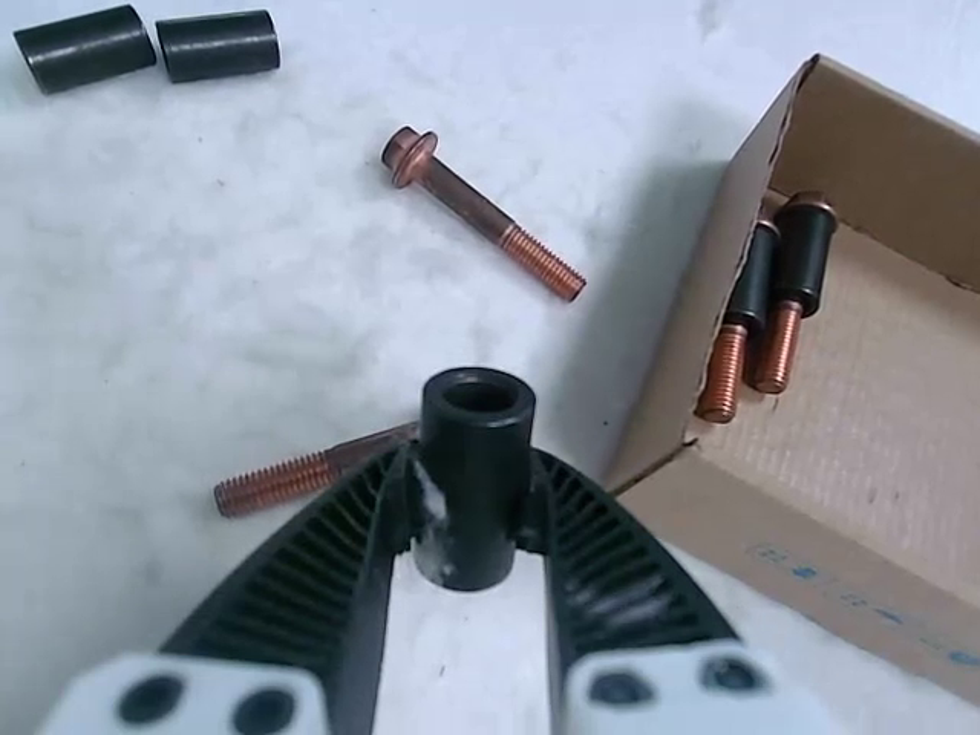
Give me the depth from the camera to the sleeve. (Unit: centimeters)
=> 11.6 cm
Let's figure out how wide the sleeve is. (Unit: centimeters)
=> 2.1 cm
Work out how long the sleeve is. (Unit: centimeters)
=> 4.2 cm
